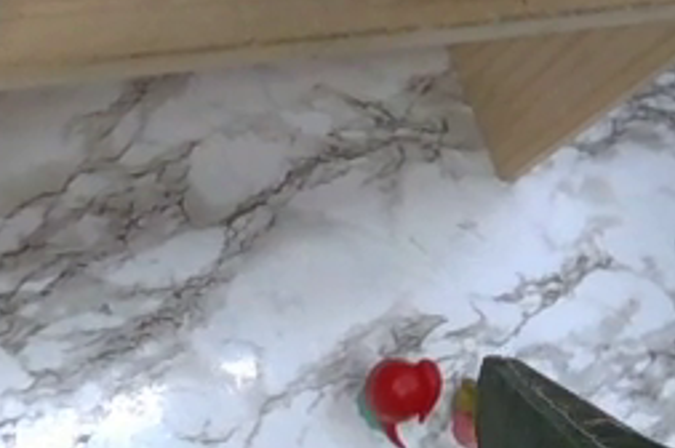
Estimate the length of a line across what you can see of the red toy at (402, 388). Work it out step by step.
True span ≈ 4.3 cm
Edge pixels: (375, 424), (424, 361)
Span in pixels = √((424 - 375)² + (424 - 361)²) = 80 px
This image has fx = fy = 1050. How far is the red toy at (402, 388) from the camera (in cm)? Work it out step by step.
Depth = focal length × true span / span in pixels = 1050 × 4.3 / 80 = 56.4 cm
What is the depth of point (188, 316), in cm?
57.3
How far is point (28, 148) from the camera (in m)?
0.577
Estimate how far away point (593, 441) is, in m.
0.108
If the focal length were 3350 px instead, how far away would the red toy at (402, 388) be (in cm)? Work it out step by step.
Depth = focal length × true span / span in pixels = 3350 × 4.3 / 80 = 180.1 cm
